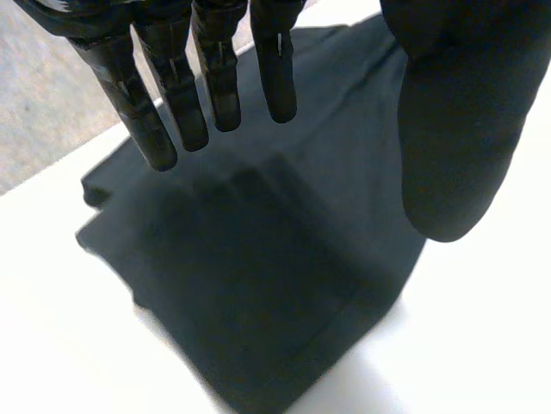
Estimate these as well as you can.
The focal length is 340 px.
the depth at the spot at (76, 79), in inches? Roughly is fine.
approximately 24 inches
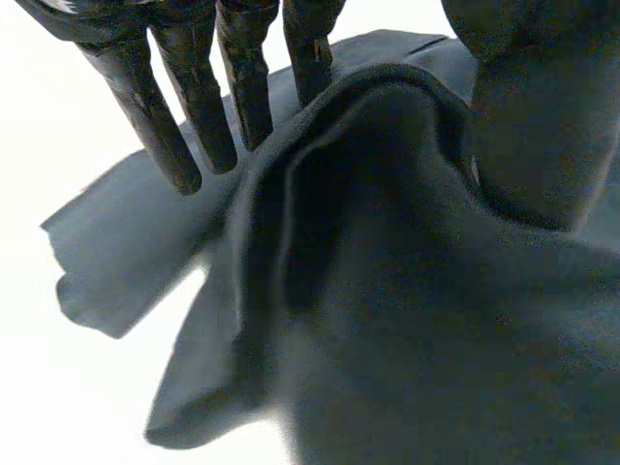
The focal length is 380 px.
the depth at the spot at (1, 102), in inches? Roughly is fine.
approximately 21 inches
